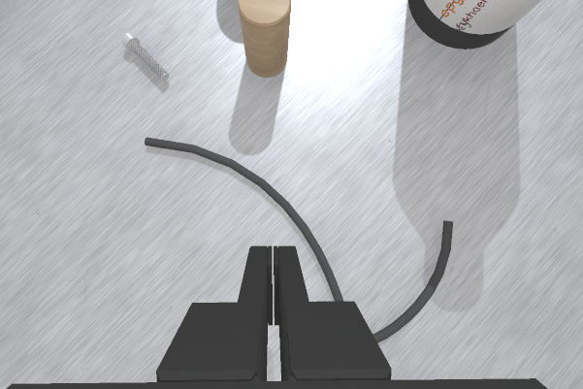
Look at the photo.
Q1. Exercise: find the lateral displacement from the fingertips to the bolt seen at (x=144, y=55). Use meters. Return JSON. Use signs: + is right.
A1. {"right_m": -0.078}

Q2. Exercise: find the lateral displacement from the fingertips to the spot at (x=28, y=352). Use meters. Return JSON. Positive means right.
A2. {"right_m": -0.138}

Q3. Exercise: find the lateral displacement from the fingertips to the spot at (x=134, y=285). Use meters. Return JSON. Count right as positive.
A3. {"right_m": -0.080}

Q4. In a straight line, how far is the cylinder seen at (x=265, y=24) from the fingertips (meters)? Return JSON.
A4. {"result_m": 0.114}

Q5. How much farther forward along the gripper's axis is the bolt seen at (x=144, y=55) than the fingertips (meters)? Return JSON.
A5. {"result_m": 0.075}

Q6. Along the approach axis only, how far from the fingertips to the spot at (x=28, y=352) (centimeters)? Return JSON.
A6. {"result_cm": 3.7}

